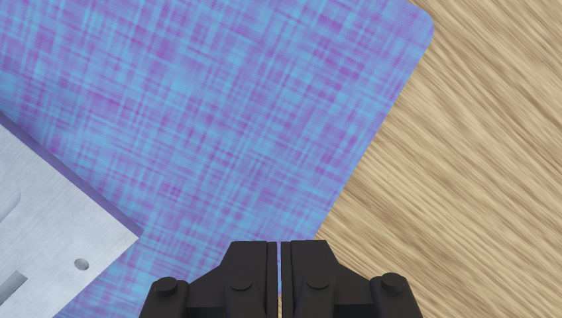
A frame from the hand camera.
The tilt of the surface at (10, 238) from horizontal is 0 degrees.
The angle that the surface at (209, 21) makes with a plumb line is 90 degrees.
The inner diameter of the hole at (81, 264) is 10 millimetres.
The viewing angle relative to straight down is 23 degrees.
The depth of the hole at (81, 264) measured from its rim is 3 millimetres.
